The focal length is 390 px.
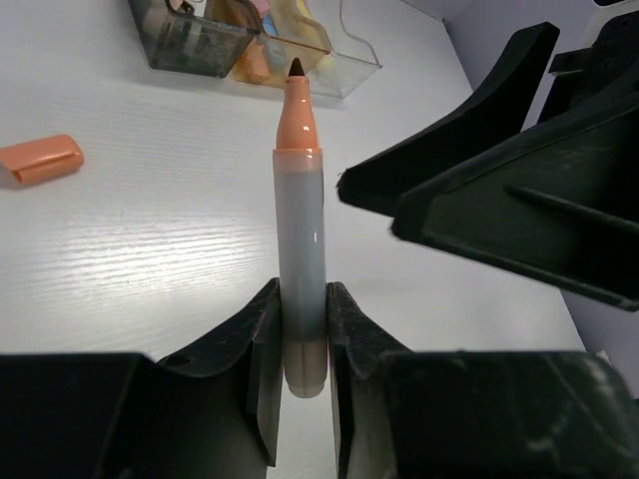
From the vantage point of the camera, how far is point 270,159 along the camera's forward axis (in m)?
0.37

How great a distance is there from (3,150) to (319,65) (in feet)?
0.92

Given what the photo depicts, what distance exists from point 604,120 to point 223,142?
0.29 m

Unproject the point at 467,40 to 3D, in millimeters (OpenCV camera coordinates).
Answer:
(311, -438, 828)

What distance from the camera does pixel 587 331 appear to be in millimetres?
701

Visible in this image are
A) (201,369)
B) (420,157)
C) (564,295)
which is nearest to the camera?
(201,369)

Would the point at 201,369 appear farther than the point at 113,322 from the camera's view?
No

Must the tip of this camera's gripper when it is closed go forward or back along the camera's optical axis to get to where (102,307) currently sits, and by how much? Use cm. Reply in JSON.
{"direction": "forward", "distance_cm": 8.7}

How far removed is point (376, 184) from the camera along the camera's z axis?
6.16 inches

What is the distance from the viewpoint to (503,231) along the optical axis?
0.11 m

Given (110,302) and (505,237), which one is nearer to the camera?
(505,237)

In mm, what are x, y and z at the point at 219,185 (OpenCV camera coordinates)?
(-85, -49, 322)

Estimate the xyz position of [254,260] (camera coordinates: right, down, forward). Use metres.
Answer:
(-0.055, 0.013, 0.315)

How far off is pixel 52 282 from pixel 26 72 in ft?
0.49

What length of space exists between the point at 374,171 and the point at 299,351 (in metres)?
0.08

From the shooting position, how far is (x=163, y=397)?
3.3 cm

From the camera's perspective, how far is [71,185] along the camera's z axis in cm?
25.1

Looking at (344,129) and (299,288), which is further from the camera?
(344,129)

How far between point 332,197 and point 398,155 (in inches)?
9.65

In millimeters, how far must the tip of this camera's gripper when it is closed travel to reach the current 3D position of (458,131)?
89

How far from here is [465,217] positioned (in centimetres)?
10.6

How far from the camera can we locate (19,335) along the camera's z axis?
20.7cm

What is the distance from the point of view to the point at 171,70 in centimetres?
33.3

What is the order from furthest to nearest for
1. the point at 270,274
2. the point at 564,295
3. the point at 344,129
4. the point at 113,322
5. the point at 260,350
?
the point at 564,295
the point at 344,129
the point at 270,274
the point at 113,322
the point at 260,350

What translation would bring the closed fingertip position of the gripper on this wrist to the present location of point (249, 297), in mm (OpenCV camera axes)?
(-50, 24, 151)

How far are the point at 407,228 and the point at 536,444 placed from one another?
0.257 feet

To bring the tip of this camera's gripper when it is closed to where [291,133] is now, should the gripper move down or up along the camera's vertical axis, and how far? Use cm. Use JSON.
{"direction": "up", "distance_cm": 4.6}
